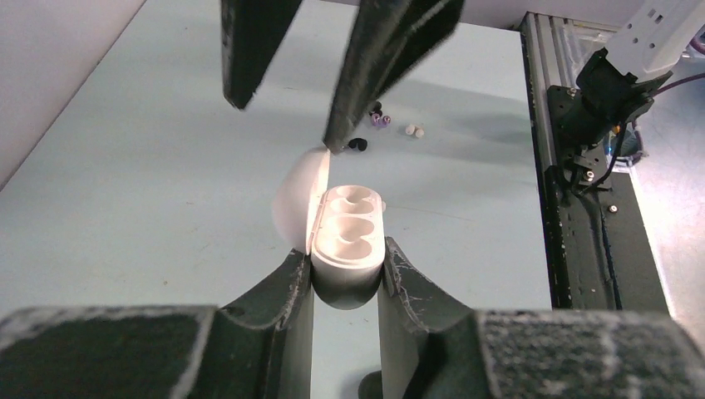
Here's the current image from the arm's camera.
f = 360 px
**Question:** Does the gap between the lens and the spot at <210, 68> exceed 42 cm? Reply YES or NO.
**Answer:** YES.

**Question:** Looking at this photo, what's the depth of the spot at <626, 190>?
**Answer:** Roughly 51.0 cm.

**Question:** The spot at <20, 188> and the spot at <432, 85>: which is further from the camera?
**Answer:** The spot at <432, 85>.

**Question:** What depth does the camera see the spot at <172, 215> at?
**Answer:** Roughly 45.1 cm.

**Question:** distance from the spot at <595, 70> to the spot at <626, 190>?
**Answer:** Roughly 18.2 cm.

